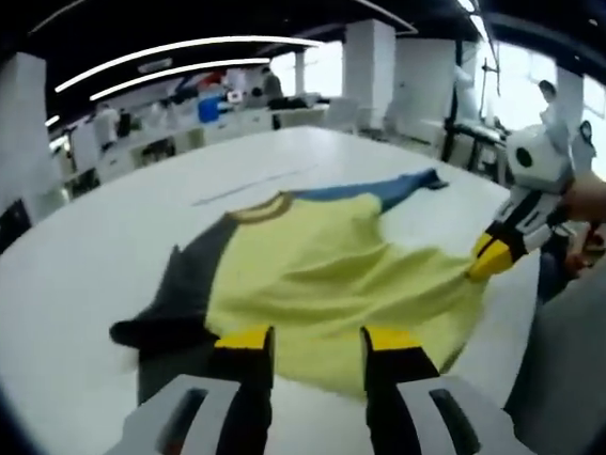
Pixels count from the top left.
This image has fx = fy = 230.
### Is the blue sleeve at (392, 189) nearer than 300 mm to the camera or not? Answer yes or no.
no

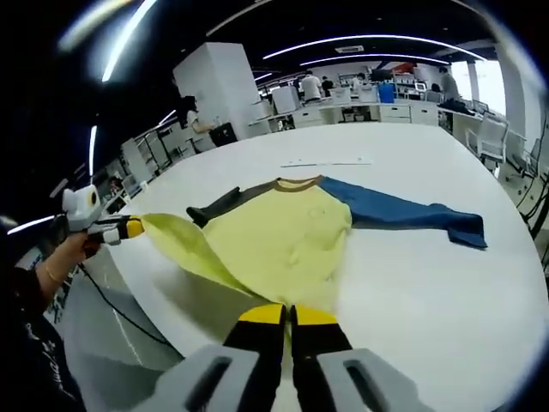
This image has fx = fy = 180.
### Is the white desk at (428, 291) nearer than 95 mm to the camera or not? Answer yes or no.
no

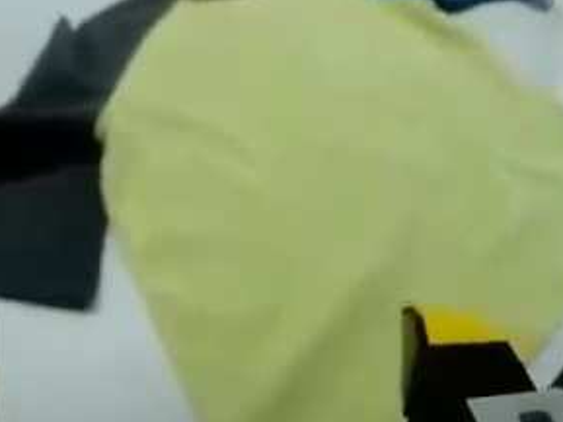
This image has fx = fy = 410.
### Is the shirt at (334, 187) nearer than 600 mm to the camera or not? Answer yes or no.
yes

